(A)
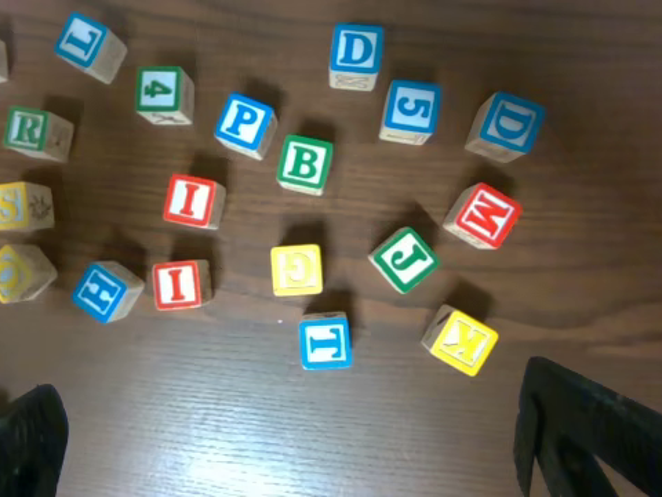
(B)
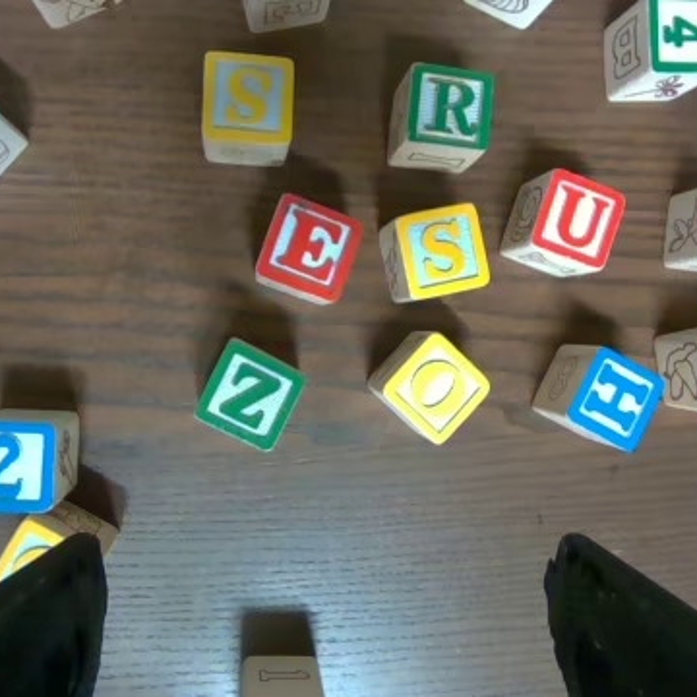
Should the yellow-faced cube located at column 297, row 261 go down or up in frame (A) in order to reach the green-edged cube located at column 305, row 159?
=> Up.
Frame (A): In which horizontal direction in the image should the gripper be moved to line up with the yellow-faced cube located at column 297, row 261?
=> Right.
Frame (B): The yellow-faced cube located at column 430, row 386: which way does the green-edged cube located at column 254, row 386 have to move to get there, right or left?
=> Right.
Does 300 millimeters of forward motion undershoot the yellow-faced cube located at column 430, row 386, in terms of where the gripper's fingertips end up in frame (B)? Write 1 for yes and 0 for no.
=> 0
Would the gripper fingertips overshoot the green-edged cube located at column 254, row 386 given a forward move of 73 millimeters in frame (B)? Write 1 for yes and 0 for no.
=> 0
